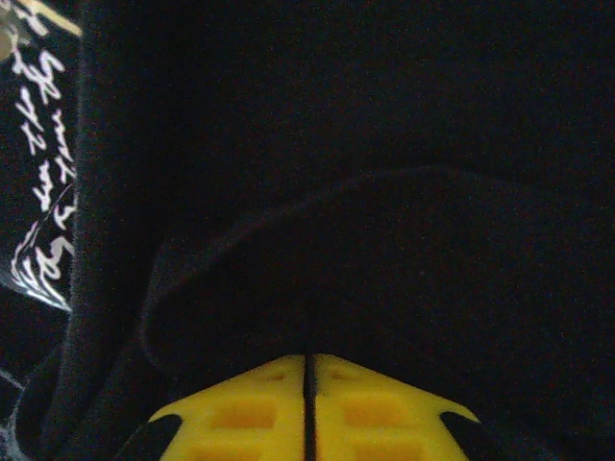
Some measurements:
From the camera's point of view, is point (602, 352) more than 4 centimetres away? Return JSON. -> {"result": true}
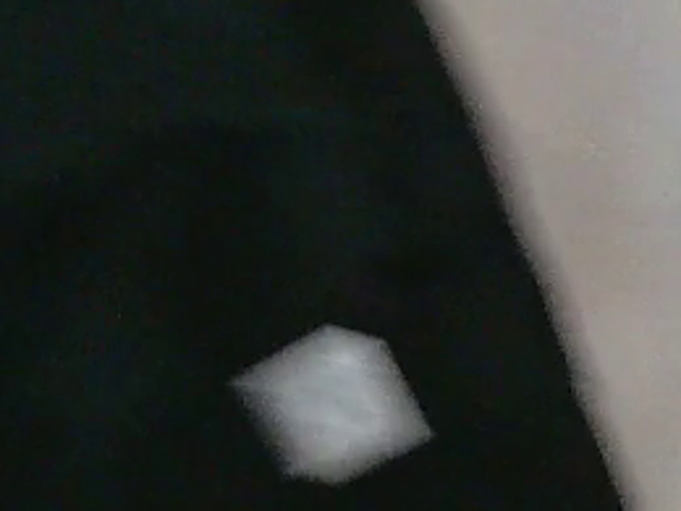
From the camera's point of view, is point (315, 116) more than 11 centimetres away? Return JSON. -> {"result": true}
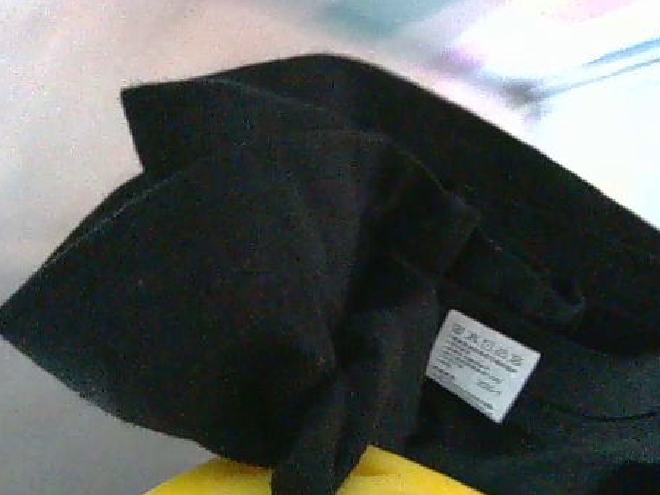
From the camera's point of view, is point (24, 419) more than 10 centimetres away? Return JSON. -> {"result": true}
